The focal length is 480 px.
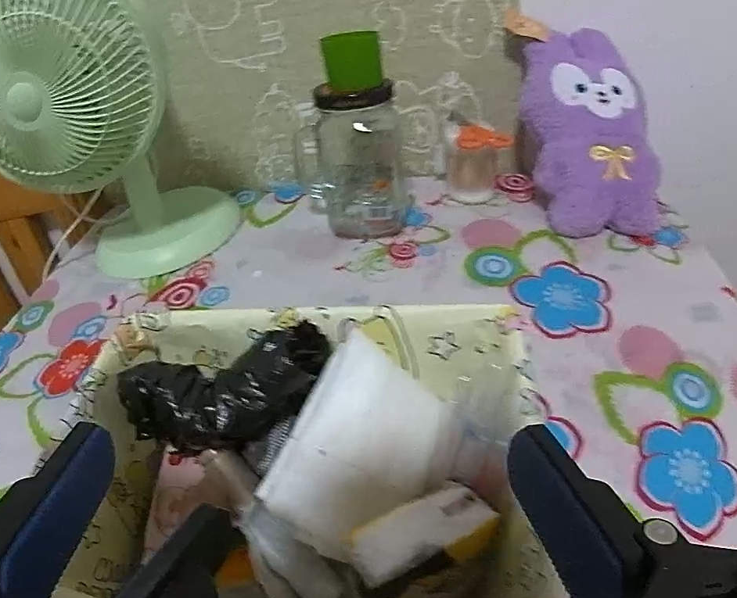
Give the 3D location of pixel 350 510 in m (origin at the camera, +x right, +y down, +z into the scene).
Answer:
(-0.006, 0.082, 0.176)

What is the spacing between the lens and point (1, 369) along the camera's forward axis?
350mm

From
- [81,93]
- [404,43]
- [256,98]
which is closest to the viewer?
[81,93]

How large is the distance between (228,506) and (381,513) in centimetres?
7.0

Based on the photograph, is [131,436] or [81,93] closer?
[131,436]

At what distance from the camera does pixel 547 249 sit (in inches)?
16.33

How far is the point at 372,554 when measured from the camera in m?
0.145

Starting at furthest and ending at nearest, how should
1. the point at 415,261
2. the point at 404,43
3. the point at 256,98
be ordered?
the point at 256,98 > the point at 404,43 > the point at 415,261

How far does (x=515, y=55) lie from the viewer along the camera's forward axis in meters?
0.468

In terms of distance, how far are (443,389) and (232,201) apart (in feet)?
1.261

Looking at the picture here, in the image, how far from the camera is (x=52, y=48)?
0.869ft

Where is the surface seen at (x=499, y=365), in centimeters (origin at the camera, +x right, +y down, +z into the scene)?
(5.6, 2.8, 19.9)

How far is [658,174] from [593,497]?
0.438 metres

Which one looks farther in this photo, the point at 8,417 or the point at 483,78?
the point at 483,78

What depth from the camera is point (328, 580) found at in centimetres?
18.2

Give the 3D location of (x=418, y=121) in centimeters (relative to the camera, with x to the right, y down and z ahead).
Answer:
(6.0, -20.2, 52.6)

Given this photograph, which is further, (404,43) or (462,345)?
(404,43)

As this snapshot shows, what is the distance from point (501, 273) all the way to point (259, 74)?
348 millimetres

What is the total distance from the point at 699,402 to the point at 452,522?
0.226m

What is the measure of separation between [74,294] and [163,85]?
24.2cm

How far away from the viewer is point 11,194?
0.558 meters

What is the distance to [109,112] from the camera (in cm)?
31.5

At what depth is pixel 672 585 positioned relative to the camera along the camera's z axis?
56 millimetres
